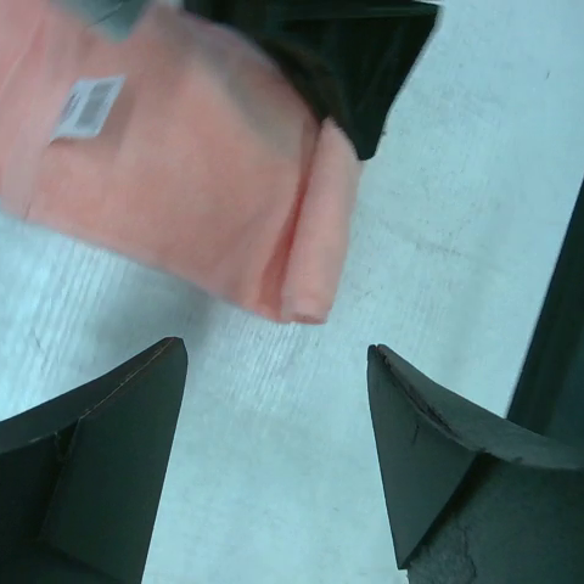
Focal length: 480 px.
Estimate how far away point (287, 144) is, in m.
0.256
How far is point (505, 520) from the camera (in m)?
0.056
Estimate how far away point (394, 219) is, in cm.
29.5
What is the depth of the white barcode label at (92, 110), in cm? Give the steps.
Actual size ≈ 2.1 cm
Endpoints: (67, 100), (107, 117)
Size in pixels = sqrt((107 - 67)^2 + (117 - 100)^2) = 43 px
Distance from the camera = focal length * actual size / size in pixels = 480 * 2.1 / 43 = 23.4 cm
